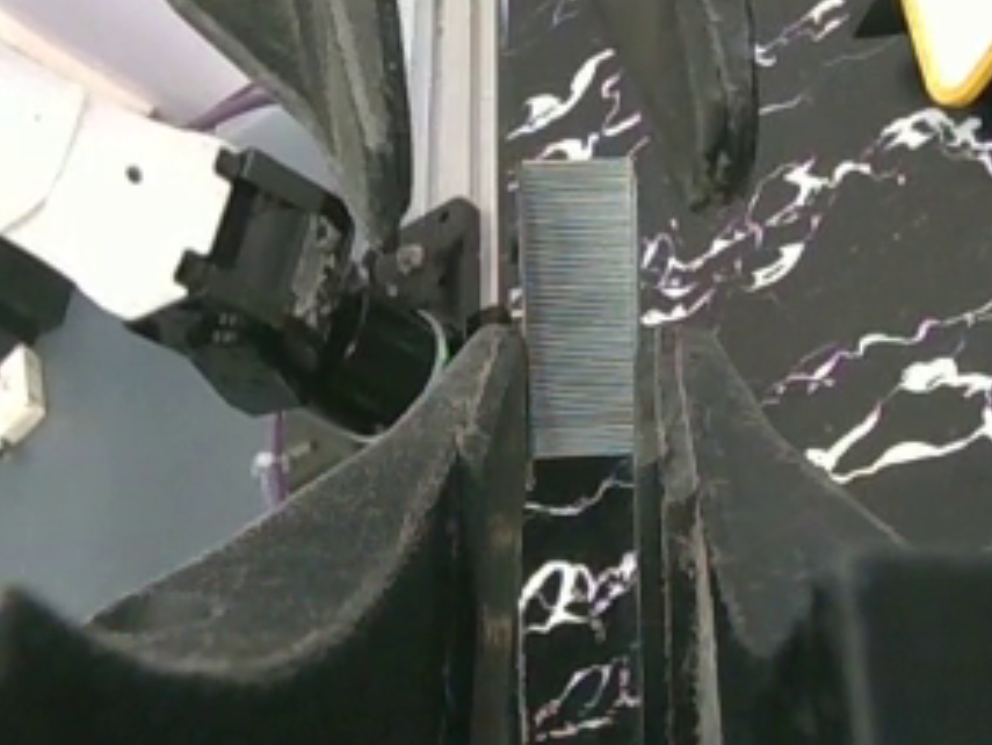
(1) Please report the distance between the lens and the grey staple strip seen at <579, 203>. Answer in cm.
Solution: I'd say 14.8 centimetres.
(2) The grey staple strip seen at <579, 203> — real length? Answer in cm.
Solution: I make the grey staple strip seen at <579, 203> about 3.2 centimetres.
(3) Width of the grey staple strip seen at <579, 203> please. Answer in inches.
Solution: About 0.5 inches, judging by the image.
